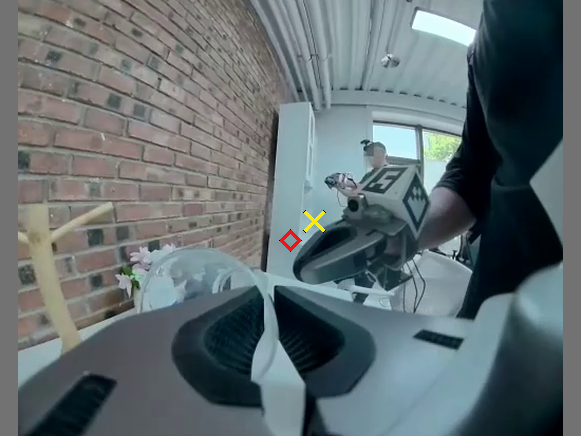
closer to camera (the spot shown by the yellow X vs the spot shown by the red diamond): the spot shown by the red diamond
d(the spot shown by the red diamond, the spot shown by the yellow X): 4.1 feet
